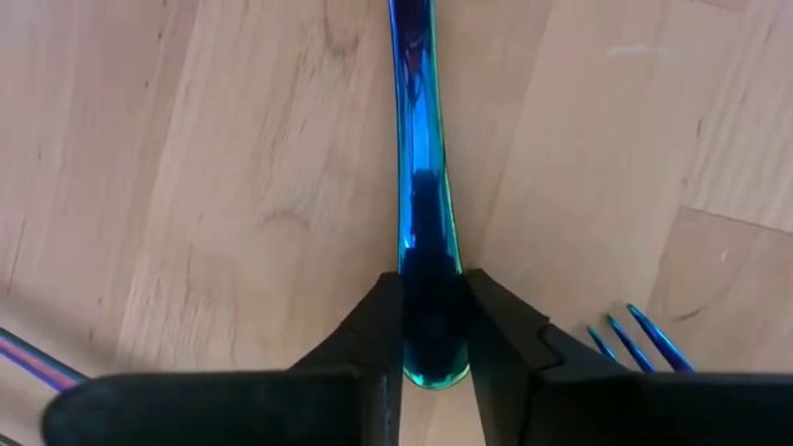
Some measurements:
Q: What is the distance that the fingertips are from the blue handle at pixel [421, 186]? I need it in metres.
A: Approximately 0.032 metres
